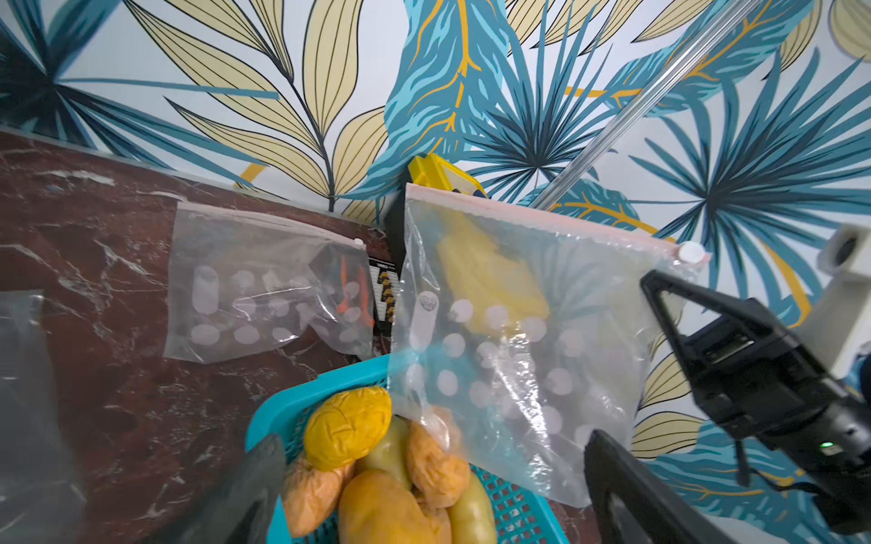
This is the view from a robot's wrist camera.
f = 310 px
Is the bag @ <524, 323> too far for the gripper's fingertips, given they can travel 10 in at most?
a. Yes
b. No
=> b.
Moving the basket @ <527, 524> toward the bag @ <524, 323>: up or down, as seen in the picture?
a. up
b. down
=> a.
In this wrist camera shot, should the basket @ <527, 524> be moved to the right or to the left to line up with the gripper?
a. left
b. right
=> a.
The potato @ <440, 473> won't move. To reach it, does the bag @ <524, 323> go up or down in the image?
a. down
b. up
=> a.
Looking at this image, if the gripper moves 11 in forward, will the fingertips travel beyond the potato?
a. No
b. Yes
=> b.
